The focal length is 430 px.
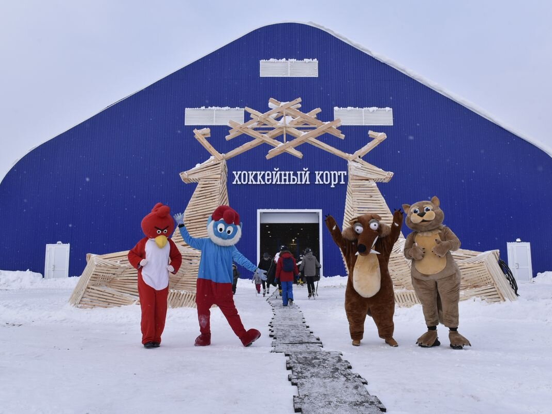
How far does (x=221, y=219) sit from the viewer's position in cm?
518

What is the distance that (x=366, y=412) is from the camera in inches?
95.0

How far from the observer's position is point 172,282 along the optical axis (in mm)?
7174

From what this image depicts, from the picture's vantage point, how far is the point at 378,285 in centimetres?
479

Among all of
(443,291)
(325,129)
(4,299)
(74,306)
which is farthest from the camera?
(4,299)

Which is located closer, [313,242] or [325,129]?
[325,129]

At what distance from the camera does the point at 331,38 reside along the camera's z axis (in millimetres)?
17285

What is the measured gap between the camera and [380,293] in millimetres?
4839

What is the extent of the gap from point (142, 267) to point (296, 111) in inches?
193

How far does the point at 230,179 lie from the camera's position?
16.7 meters

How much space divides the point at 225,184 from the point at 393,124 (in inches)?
410

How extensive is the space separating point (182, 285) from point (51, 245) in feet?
37.1

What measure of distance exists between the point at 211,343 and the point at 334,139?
1325 cm

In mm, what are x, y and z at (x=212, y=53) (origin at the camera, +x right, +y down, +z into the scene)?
(-2518, -6076, 17151)

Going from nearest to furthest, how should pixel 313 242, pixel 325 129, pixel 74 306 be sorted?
pixel 74 306 → pixel 325 129 → pixel 313 242

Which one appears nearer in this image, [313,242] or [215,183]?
[215,183]

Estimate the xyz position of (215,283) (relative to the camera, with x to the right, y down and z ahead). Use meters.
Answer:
(-0.68, 0.86, 4.89)

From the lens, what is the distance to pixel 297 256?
76.1ft

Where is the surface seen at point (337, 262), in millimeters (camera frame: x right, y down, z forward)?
(2371, 2141, 16563)

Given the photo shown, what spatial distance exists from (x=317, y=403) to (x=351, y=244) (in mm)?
2690

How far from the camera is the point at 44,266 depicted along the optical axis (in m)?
16.2

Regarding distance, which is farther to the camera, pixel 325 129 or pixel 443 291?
pixel 325 129

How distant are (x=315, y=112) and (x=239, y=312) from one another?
165 inches
